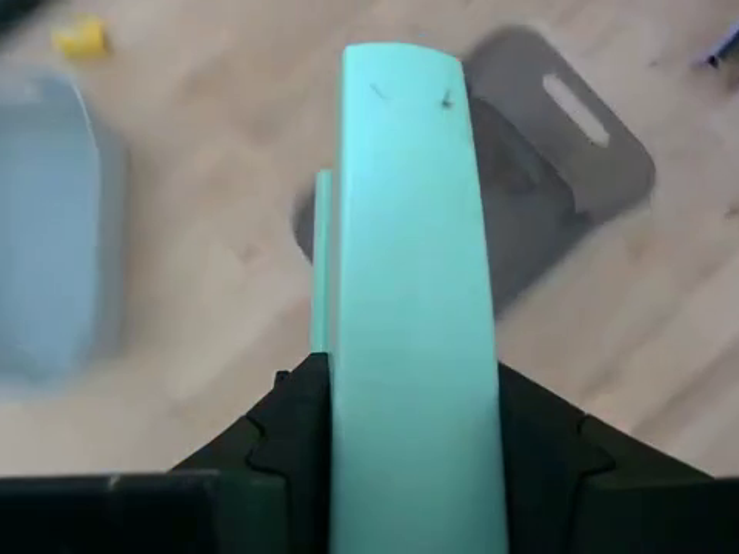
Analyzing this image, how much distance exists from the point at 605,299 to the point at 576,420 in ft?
1.13

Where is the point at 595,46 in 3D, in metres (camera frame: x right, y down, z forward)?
(0.175, -0.180, 0.396)

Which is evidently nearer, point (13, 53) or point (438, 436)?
point (438, 436)

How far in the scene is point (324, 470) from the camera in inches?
3.20

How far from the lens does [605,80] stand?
39.5cm

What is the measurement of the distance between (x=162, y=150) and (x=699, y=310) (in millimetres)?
428

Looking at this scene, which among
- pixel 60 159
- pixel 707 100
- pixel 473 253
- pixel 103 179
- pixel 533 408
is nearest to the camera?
pixel 533 408

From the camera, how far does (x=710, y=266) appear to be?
392 mm

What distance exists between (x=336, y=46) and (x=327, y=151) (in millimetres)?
82

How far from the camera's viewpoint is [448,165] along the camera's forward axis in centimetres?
10.6

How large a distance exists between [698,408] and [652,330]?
0.07m

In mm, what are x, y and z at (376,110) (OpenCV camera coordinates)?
(1, -37, 110)

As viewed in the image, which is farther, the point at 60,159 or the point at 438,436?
the point at 60,159

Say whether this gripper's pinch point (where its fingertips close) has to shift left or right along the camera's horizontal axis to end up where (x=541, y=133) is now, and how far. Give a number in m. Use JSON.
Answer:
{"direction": "right", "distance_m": 0.120}

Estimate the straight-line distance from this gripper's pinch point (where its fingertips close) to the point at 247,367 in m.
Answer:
0.28

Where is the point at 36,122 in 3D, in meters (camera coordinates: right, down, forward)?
(-0.246, -0.114, 0.355)

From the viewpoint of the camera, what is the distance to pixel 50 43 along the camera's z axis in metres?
0.37

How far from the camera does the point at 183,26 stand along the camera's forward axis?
1.239ft

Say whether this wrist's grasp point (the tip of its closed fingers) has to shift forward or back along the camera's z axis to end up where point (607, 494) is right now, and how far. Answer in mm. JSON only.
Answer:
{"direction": "back", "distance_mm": 53}

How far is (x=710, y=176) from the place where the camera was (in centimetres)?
39.5

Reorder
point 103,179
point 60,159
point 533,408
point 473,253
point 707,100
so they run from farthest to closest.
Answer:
point 707,100, point 60,159, point 103,179, point 473,253, point 533,408

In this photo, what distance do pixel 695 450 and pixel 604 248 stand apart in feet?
0.55

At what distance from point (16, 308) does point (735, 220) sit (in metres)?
0.55

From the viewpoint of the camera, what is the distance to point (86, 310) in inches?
14.19

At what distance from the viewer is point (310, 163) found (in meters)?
0.38

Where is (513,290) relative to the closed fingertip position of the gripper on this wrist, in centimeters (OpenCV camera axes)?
(10.2, -1.0, 26.8)

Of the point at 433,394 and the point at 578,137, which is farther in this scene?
the point at 578,137
